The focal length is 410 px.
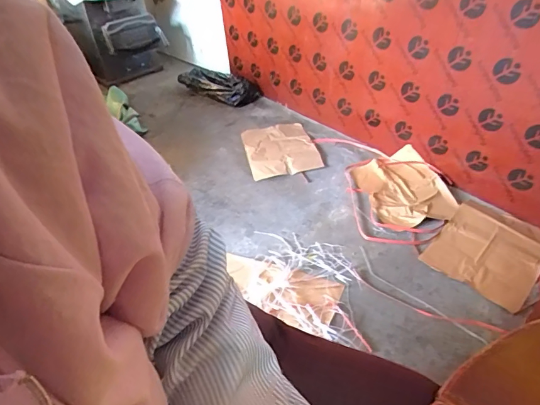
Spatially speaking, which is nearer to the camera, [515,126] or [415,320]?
[415,320]

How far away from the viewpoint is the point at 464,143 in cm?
131.7

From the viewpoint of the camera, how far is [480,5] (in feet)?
3.513

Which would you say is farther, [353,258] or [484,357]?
[353,258]

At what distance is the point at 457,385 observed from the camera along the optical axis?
0.389 meters

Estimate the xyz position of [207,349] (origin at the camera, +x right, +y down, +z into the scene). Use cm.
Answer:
(-4.4, 10.2, 28.4)

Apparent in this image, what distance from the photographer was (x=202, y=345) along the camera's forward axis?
0.281 meters

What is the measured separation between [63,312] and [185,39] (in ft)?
7.670

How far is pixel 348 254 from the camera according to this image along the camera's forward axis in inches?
47.04

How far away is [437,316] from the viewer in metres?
1.021

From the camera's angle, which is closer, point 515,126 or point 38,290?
point 38,290

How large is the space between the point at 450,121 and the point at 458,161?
5.76 inches

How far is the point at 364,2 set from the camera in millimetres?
1301

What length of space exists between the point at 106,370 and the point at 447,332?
3.216 feet

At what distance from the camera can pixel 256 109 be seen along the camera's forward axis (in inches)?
75.87

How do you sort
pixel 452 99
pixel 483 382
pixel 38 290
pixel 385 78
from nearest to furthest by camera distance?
pixel 38 290, pixel 483 382, pixel 452 99, pixel 385 78

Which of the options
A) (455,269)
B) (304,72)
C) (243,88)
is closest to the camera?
(455,269)

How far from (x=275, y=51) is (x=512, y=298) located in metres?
1.278

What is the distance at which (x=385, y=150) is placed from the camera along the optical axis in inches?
61.30

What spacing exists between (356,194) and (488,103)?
18.56 inches

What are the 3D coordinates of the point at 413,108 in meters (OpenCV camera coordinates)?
(0.492, -0.323, 1.398)

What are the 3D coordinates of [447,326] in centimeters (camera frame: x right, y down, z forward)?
(43.5, 30.3, 99.4)

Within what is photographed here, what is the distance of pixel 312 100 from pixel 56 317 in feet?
5.540
